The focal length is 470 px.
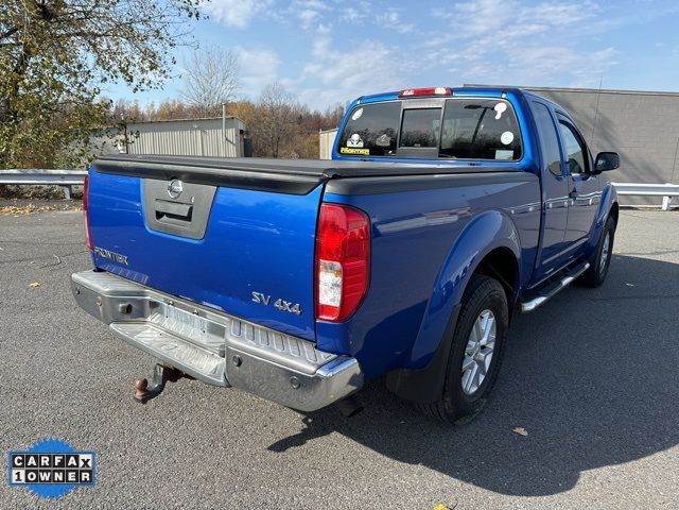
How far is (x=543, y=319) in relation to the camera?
475cm

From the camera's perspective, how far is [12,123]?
11922 millimetres

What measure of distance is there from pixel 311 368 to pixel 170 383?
1.80 metres

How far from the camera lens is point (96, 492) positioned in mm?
2264

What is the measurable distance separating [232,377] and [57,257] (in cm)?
552

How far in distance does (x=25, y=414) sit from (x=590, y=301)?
545 cm

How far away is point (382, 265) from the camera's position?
2004mm

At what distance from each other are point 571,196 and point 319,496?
3317 mm

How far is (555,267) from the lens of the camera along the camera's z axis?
427 centimetres

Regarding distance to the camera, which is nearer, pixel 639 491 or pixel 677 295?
pixel 639 491

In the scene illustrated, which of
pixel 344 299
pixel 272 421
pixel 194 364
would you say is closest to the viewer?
pixel 344 299

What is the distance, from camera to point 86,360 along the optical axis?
140 inches

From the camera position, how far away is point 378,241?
6.45ft

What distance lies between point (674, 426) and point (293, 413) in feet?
7.88

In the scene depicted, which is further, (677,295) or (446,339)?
(677,295)

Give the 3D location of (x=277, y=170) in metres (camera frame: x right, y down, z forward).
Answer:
(-0.28, -0.37, 2.07)

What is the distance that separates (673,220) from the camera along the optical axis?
37.8 ft

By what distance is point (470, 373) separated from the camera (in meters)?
2.86

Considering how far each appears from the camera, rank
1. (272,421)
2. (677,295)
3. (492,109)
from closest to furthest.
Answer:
1. (272,421)
2. (492,109)
3. (677,295)

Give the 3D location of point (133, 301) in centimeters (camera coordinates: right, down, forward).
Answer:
(-121, 27, 274)

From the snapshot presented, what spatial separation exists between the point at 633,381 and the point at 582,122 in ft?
41.8

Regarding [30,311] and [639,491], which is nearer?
[639,491]

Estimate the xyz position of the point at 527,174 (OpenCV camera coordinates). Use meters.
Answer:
(1.36, -0.58, 3.36)
